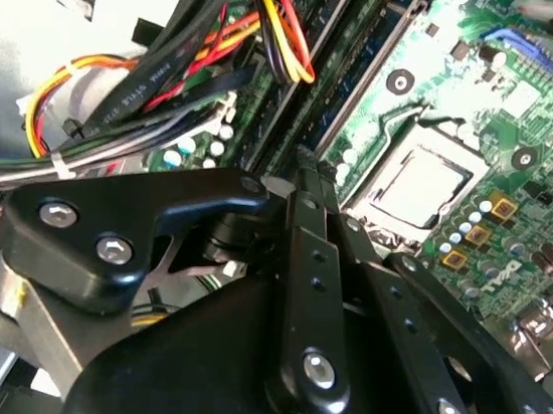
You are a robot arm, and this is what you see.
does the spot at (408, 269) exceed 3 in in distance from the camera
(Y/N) Y
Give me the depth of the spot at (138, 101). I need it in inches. I'd say 4.5 in.
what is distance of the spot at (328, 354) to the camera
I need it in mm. 67 mm.
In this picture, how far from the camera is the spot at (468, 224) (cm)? The camera is 20.1 cm from the spot at (468, 224).
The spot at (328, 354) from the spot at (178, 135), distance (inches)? Roughly 3.5 in in a straight line.
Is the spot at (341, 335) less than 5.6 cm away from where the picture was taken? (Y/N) N
